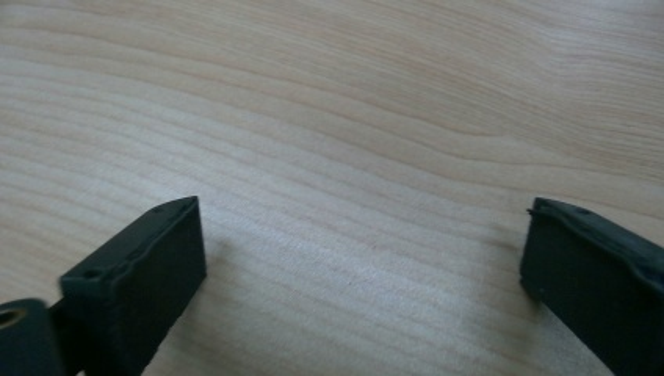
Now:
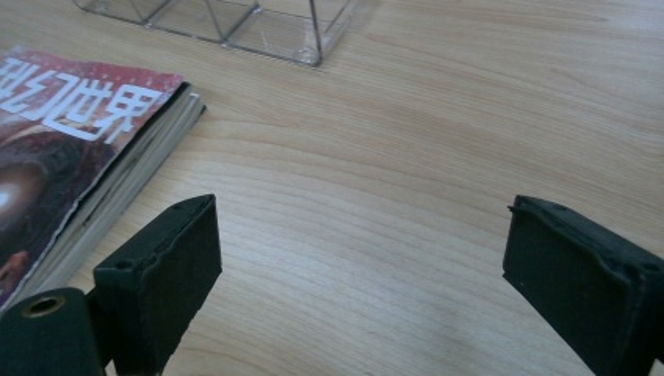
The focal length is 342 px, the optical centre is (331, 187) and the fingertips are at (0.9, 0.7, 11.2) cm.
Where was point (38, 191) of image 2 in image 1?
out of view
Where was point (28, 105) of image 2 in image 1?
out of view
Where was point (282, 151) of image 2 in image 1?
[95, 45]
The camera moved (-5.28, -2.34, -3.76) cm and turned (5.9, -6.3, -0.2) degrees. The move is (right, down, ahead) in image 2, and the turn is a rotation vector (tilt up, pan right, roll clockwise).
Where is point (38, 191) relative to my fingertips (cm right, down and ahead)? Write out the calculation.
Match in image 1: out of view, so can't triangulate
Depth by eye: about 17.7 cm
Right of the camera: about -15.4 cm
Down from the camera: about 0.2 cm
Offset = (right, down, depth) - fingertips = (-15.4, 0.2, 17.7) - (0.9, 0.7, 11.2) = (-16.3, -0.5, 6.5) cm
Between the fingers? no
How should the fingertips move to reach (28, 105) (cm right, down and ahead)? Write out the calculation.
Match in image 1: out of view, so can't triangulate
Depth by eye: about 21.9 cm
Right of the camera: about -19.6 cm
Down from the camera: about -5.3 cm
Offset = (right, down, depth) - fingertips = (-19.6, -5.3, 21.9) - (0.9, 0.7, 11.2) = (-20.5, -6.0, 10.7) cm
Between the fingers? no
